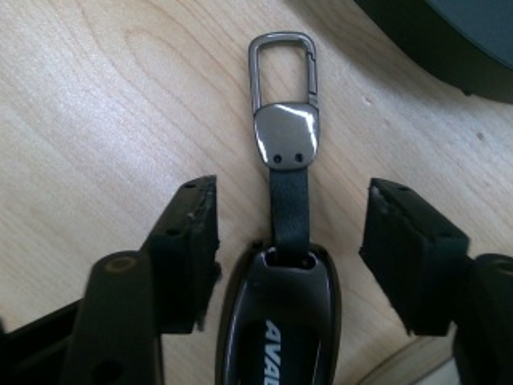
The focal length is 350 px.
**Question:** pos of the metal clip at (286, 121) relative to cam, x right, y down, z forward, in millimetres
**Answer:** (7, -22, 107)

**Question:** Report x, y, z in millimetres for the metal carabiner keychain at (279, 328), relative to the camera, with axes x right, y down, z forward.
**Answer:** (5, 43, 110)

